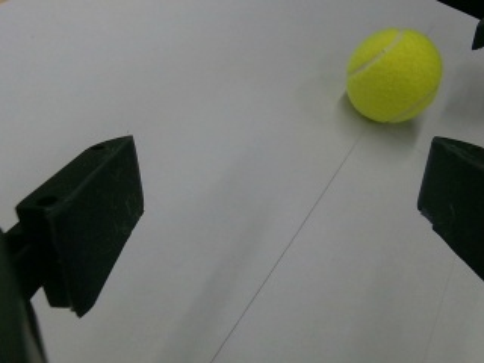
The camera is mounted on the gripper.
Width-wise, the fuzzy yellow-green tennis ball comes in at 62 mm.
